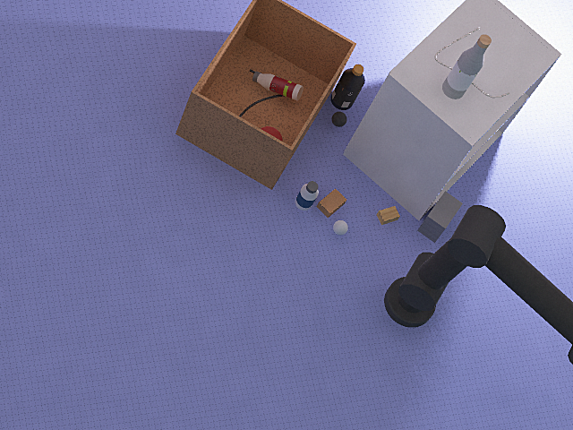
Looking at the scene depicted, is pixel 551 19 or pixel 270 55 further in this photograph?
pixel 551 19

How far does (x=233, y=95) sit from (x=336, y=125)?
0.297 meters

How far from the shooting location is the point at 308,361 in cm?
397.7

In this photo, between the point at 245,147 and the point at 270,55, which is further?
the point at 270,55

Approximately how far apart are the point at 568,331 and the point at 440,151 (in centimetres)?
57.7

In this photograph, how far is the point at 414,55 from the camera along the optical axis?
13.038 ft

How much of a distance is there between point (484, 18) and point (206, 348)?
1130 mm

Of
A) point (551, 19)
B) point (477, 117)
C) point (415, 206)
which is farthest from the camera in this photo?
point (551, 19)

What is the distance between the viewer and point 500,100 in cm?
397.6

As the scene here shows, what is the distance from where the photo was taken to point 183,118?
4.107 m

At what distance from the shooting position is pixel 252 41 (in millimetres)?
4379

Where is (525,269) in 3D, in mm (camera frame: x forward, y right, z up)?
(3727, 571, -130)

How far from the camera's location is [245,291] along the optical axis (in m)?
4.023

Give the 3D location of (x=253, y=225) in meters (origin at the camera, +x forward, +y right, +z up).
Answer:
(4.117, -0.086, -0.027)

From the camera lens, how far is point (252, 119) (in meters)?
4.263

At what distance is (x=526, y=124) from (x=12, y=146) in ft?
4.849

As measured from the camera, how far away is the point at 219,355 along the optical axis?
3.924m
